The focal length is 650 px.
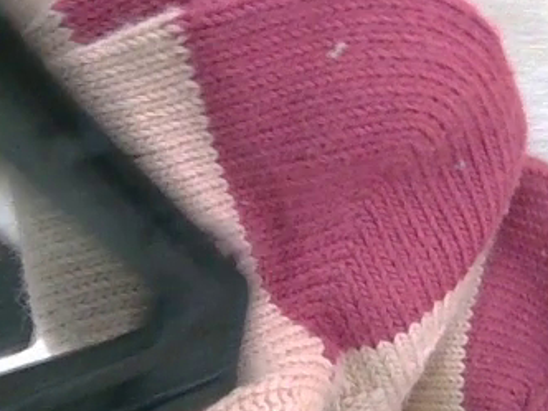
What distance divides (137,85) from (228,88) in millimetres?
11

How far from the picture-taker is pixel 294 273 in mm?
86

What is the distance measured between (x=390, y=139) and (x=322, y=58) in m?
0.014

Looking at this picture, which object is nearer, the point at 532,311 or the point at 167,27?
the point at 167,27

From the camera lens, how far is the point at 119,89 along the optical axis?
0.079m

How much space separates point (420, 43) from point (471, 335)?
0.047 m

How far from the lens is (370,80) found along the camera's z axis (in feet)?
0.278

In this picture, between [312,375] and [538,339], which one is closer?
[312,375]

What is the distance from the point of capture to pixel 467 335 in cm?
10.5

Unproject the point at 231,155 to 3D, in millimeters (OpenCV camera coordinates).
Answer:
(-5, -6, 83)

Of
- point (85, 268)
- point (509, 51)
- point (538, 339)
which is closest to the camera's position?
point (85, 268)

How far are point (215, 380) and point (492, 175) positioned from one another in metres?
0.048

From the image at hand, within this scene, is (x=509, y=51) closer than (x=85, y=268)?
No

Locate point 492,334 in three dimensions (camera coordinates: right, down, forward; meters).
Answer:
(0.034, 0.021, 0.105)

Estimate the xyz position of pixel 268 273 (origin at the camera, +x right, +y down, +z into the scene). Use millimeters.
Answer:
(-1, 9, 85)

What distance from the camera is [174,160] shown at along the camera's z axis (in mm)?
81

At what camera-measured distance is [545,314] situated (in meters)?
0.104

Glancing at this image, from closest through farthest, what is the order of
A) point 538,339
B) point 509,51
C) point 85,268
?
point 85,268 → point 538,339 → point 509,51

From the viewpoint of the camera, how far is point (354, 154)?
0.283 feet

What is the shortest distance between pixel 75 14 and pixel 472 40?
51 mm

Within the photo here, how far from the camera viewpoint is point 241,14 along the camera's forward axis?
0.266 ft

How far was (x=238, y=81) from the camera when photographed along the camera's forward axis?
8.2cm
